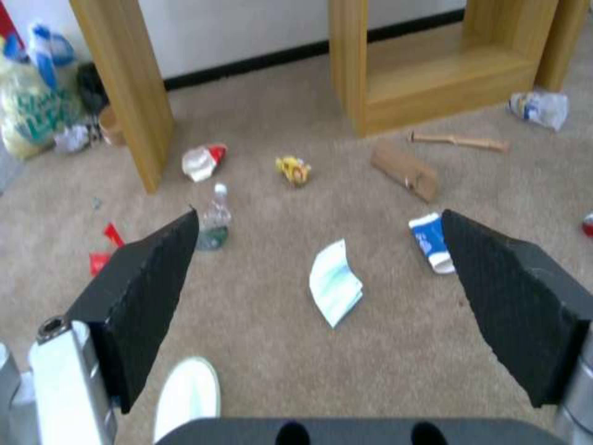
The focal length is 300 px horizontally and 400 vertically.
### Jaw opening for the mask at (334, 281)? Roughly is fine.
9 centimetres

